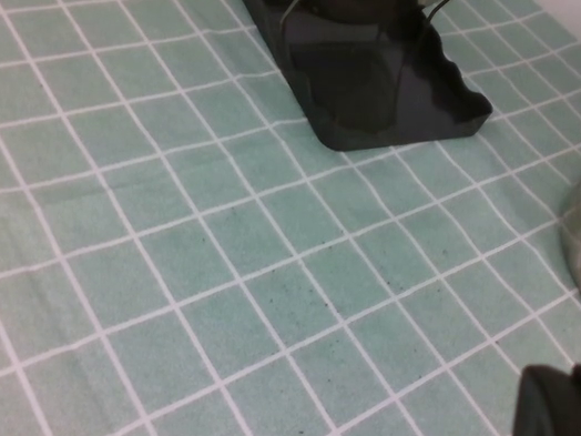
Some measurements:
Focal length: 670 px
Give the depth of point (371, 89) relative to the camera. 50.3 centimeters.
Is the rack at (374, 77) at less than 30 centimeters from the camera? No.
For my depth test, please say which of point (90, 303) and point (223, 144) is the farther object. Point (223, 144).
How far is point (80, 382) from me, looking through this camera? 31.2 centimeters.
How far from the camera would you say point (449, 281) is? 41.1 centimeters.
Please report the distance between the lens and point (119, 119). 41.6 centimeters.
